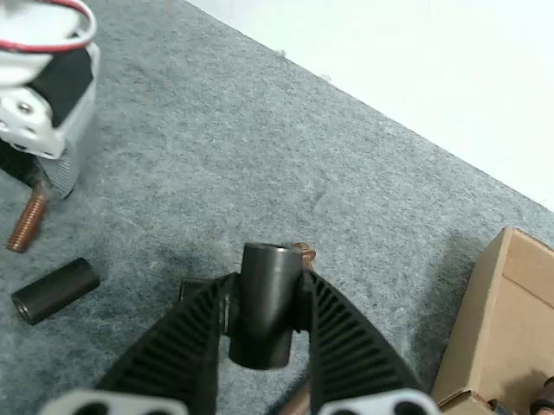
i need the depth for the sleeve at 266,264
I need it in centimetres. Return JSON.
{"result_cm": 12.3}
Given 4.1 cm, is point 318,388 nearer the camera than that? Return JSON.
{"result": false}
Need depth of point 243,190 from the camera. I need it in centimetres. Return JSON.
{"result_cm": 28.6}
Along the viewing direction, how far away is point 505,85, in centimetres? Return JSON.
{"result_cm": 37.7}
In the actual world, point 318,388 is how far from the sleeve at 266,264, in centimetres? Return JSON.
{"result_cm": 4.7}
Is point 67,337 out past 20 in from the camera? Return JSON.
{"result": false}
